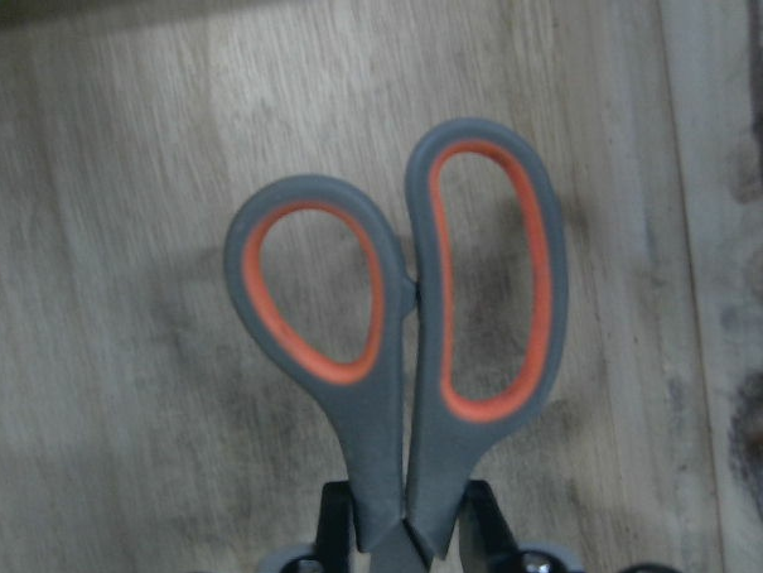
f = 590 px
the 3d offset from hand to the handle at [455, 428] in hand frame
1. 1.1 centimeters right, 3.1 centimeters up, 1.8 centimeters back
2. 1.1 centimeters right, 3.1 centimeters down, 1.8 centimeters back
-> 1
